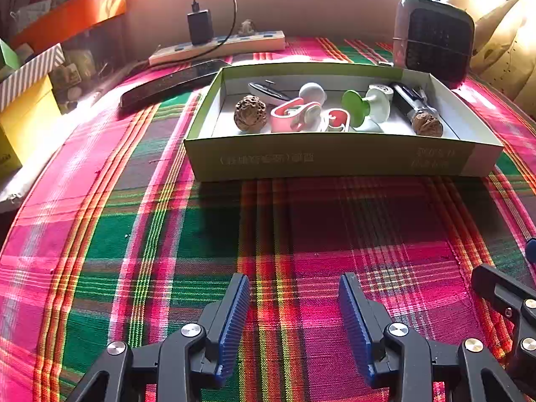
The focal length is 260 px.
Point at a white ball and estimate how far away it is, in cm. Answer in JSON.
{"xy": [312, 92], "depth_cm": 21.8}
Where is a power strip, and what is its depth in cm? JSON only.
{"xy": [224, 50], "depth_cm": 38.1}
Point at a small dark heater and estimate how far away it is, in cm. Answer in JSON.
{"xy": [434, 39], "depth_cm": 25.0}
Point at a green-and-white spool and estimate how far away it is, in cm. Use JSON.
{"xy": [363, 105], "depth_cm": 19.2}
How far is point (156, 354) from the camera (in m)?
0.067
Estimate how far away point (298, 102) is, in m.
0.218
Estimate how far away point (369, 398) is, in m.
0.090
